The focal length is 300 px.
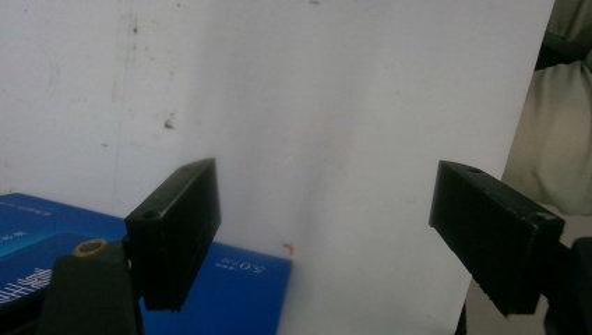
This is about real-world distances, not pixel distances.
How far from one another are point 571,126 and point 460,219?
336 mm

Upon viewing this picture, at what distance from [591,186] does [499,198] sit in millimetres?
355

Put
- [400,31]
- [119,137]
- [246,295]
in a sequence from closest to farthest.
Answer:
[246,295]
[400,31]
[119,137]

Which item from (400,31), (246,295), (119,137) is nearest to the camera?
(246,295)

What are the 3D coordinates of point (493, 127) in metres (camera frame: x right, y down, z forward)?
(0.144, -0.029, 0.217)

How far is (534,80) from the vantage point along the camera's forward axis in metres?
0.35

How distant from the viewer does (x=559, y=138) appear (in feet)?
1.03

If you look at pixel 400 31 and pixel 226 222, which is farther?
pixel 226 222

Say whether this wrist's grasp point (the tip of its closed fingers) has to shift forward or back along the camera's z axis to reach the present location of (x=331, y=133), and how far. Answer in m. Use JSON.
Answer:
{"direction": "forward", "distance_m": 0.114}

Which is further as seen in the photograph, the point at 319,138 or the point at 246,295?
the point at 319,138

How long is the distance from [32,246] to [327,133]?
205 millimetres

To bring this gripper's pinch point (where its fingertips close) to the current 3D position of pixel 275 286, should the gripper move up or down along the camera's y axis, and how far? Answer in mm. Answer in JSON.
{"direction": "down", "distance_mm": 74}

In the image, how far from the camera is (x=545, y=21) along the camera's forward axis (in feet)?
0.68

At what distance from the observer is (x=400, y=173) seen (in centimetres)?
22.6

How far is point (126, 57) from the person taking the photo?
0.23 meters

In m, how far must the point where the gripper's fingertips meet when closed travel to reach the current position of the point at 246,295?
0.11

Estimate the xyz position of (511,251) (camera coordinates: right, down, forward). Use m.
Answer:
(0.051, 0.020, 0.070)

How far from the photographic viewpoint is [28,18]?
0.770 feet

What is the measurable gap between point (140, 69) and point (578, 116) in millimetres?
428

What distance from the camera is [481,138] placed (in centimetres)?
21.9

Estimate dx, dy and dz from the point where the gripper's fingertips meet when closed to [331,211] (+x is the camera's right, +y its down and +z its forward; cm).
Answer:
(1.8, 2.8, 12.1)

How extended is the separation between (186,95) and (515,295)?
22.7 cm

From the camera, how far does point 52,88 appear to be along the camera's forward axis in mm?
240

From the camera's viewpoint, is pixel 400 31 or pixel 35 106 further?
pixel 35 106

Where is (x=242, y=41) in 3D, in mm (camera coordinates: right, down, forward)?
(-39, -93, 223)

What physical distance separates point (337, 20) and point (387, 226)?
158 millimetres

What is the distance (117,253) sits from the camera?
0.07 m
